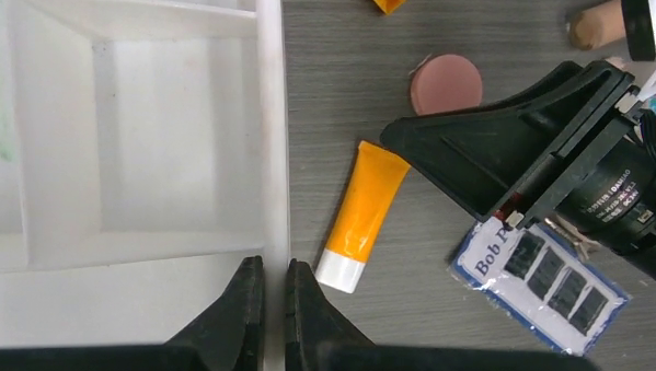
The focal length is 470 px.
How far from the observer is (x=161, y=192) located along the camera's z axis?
0.671 feet

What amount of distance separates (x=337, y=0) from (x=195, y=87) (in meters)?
0.208

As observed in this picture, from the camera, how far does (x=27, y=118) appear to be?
0.582 ft

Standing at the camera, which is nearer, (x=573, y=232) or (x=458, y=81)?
(x=458, y=81)

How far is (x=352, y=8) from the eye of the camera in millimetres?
380

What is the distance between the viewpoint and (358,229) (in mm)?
376

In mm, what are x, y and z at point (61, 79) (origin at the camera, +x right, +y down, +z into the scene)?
(-111, -44, 189)

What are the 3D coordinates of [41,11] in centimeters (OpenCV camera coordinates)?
(-11.4, -6.9, 18.0)

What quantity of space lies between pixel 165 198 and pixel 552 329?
0.383 m

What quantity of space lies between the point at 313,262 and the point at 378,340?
0.091 meters

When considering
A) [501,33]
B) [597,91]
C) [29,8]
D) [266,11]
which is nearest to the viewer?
[266,11]

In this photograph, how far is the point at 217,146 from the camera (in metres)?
0.207

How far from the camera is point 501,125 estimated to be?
0.892ft

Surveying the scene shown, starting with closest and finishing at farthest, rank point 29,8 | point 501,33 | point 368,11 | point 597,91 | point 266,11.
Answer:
1. point 266,11
2. point 29,8
3. point 597,91
4. point 368,11
5. point 501,33

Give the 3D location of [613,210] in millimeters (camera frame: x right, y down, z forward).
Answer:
(156, 14, 275)

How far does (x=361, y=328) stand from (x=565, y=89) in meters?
0.242

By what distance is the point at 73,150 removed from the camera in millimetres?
192

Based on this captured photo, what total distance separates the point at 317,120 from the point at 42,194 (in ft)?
0.764

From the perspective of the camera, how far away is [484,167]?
0.277 metres

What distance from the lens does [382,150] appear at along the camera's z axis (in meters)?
0.386

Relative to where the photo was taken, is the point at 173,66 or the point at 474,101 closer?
the point at 173,66

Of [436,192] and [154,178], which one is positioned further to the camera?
[436,192]

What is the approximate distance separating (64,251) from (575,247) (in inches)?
16.42
